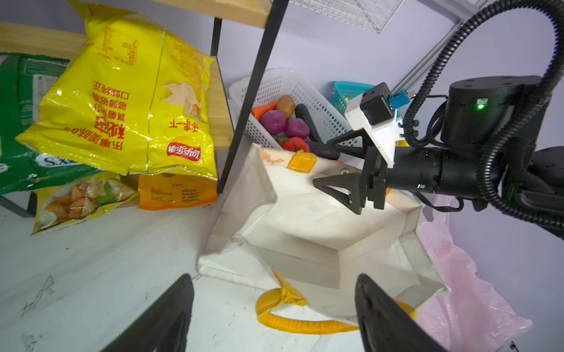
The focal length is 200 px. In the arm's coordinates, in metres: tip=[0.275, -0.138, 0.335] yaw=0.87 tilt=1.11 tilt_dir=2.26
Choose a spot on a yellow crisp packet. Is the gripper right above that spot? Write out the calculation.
Yellow crisp packet: pixel (122, 100)
Going straight down, the gripper lands at: (209, 312)
Error right in the picture ≈ -0.146 m
Error up in the picture ≈ 0.174 m
Picture right, in the arm's axes = (cos(yaw), sin(yaw)) = (cos(0.87), sin(0.87)) = (0.645, 0.764)
Picture up, in the arm's axes = (-sin(yaw), cos(yaw)) = (-0.764, 0.645)
Move = error right × picture right + error up × picture up = -0.146 × (0.645, 0.764) + 0.174 × (-0.764, 0.645) = (-0.227, 0.001) m
Goal = tip + move = (0.275, -0.138) + (-0.227, 0.001) = (0.048, -0.137) m
Distance to move = √((-0.227)² + 0.001²) = 0.227 m
Lined up (within 0.02 m)? 0.227 ≥ 0.02, so no
